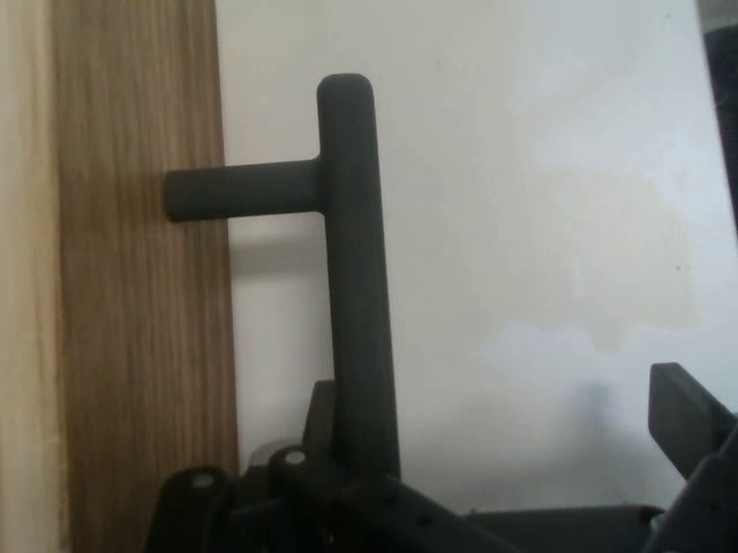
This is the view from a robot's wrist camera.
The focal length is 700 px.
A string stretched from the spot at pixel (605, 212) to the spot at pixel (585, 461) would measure 8.2cm.
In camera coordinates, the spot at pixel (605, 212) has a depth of 23.4cm.
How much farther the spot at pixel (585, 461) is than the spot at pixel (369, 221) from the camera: 7.6cm.
